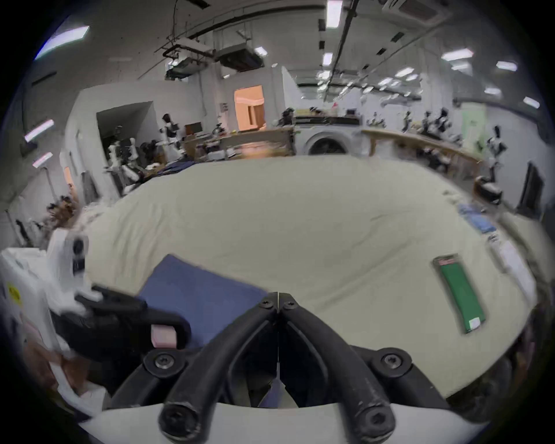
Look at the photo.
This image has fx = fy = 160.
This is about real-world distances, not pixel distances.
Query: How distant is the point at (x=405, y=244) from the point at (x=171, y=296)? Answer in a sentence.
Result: It comes to 458 millimetres.
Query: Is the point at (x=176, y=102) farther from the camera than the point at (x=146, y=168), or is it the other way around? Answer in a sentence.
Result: The point at (x=176, y=102) sits farther back.
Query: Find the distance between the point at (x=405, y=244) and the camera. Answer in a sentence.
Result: It's about 273 millimetres away.
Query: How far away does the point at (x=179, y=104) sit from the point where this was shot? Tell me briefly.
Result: Estimated at 3860 millimetres.
